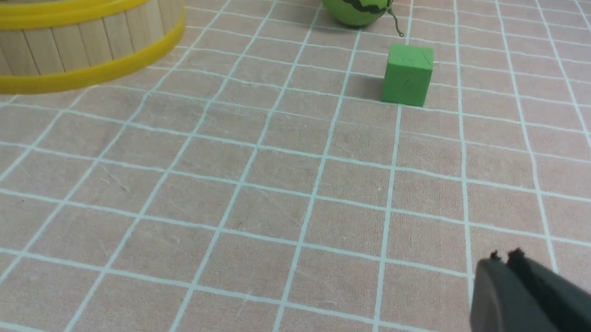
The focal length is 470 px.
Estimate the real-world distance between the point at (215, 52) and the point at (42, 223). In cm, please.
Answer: The distance is about 22.8 cm.
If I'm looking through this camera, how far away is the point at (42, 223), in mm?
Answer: Looks like 291 mm.
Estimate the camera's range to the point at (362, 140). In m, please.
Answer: I'd estimate 0.356 m.
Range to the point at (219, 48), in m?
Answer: That's 0.457 m.
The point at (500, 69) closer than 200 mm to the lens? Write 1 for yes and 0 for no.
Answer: 0
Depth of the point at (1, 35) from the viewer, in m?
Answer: Somewhere near 0.360 m.
